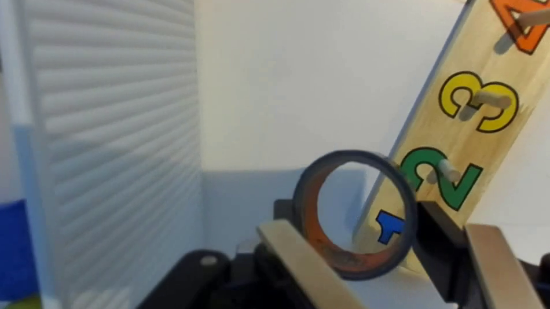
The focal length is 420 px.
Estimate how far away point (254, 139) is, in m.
0.26
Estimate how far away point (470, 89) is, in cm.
22.6
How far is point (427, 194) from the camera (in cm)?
24.4
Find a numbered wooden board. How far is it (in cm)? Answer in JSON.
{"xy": [502, 55], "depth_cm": 21.9}
